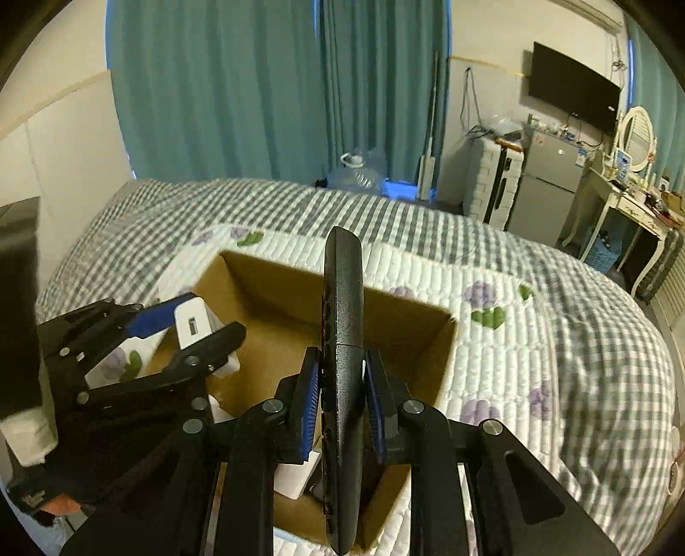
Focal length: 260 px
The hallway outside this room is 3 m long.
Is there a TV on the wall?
Yes, a TV is mounted on the wall.
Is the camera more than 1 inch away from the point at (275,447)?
yes
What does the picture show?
A black gripper holds a slim dark object above an open cardboard box on a bed with checkered and floral quilted covers, with teal curtains and furniture behind.
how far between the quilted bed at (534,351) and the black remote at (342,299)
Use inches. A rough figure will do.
10
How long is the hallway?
3 m
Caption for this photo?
Gripper holding a slim black object in a bedroom
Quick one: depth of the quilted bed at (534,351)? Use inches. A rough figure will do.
9
